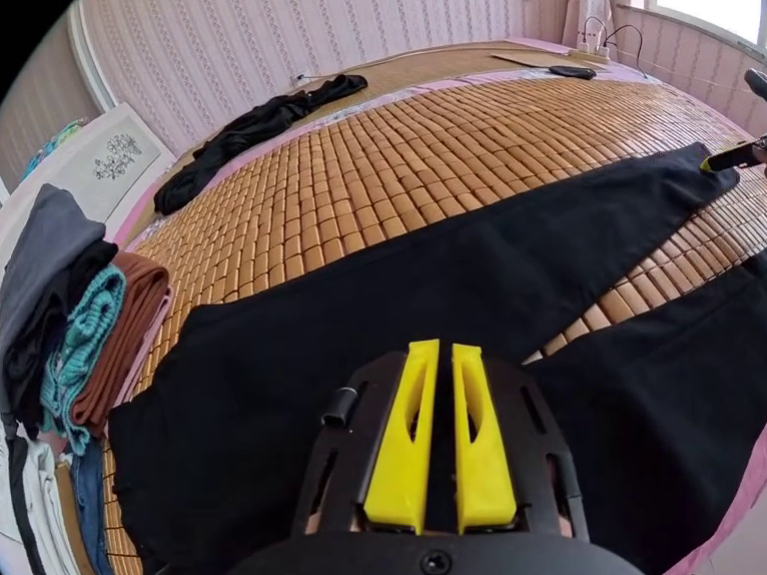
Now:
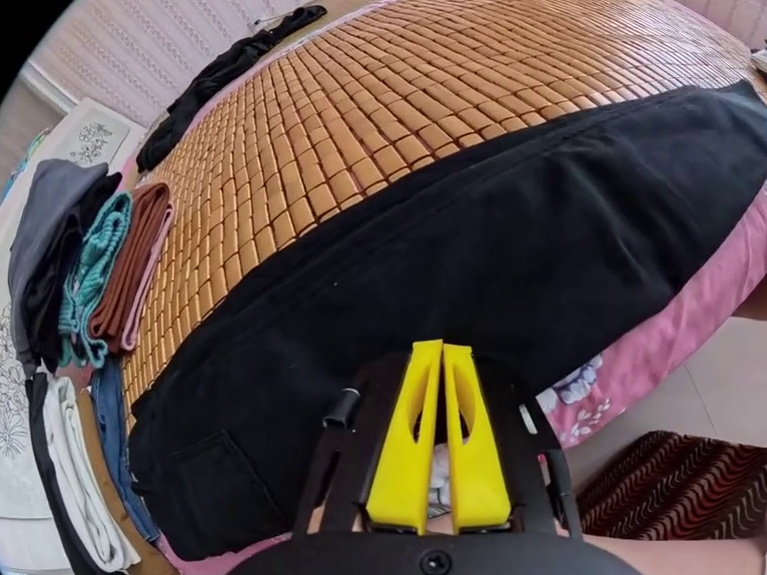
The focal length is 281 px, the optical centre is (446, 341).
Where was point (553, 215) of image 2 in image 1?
[603, 475]
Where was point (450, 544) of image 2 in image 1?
on the gripper
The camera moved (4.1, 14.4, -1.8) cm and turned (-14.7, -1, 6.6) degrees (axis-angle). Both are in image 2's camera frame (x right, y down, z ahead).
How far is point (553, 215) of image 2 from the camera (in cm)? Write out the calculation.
In image 1: (603, 475)
Lens distortion: too large to triangulate
Estimated depth ~ 21.4 cm
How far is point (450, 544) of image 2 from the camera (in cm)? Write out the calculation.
In image 1: it moves with the camera, so can't triangulate
Estimated depth ~ 4.9 cm
